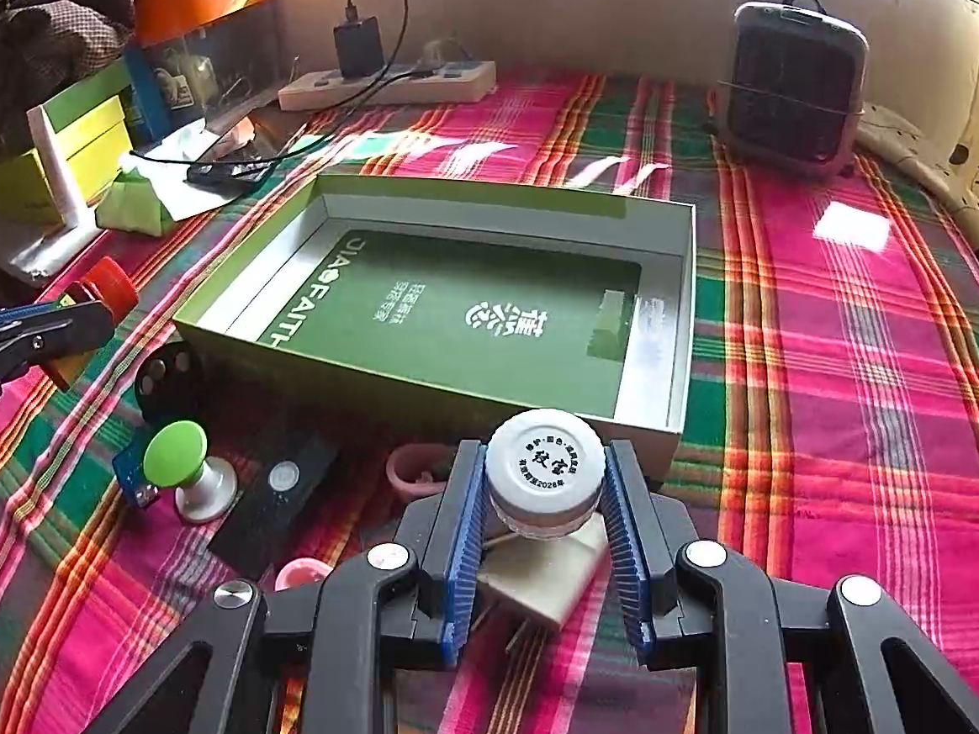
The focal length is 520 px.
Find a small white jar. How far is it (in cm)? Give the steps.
Location: (543, 474)
Edge pixels: (545, 409), (545, 539)
Apparent size = 539 - 409 = 130 px
Real size ~ 3.0 cm
Depth = focal length * real size / apparent size = 520 * 3.0 / 130 = 12.0 cm
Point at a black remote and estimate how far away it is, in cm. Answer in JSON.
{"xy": [274, 504], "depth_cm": 16.3}
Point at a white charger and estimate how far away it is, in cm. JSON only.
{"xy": [543, 575], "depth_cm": 14.9}
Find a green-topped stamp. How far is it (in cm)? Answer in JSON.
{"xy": [177, 457], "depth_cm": 16.6}
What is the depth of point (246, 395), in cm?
22.5
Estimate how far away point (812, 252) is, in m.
0.297
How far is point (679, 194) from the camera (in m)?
0.348
